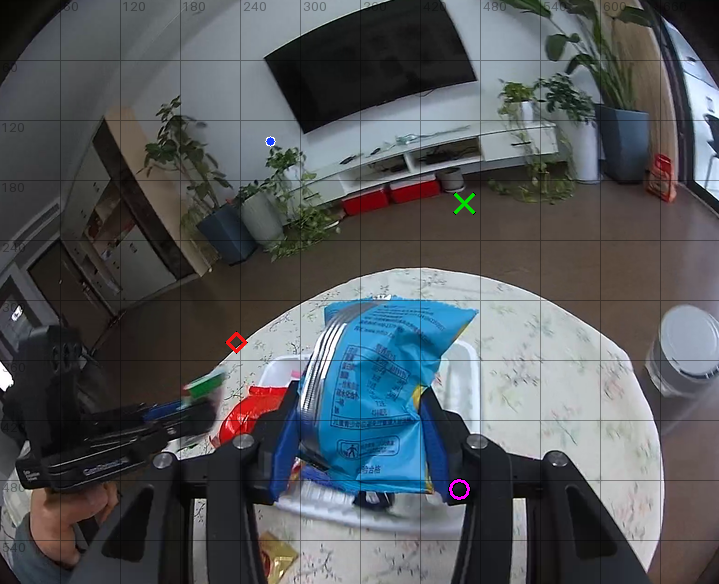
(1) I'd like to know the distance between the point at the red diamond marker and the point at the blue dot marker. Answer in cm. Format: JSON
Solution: {"result_cm": 160.7}
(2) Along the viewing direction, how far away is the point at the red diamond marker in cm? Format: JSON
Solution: {"result_cm": 151.0}
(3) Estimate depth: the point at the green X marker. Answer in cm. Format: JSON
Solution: {"result_cm": 168.5}
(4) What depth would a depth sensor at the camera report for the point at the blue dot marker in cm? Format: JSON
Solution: {"result_cm": 201.2}
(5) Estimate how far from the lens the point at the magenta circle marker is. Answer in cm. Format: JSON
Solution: {"result_cm": 5.9}
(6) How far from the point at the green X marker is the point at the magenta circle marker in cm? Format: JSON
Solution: {"result_cm": 186.0}
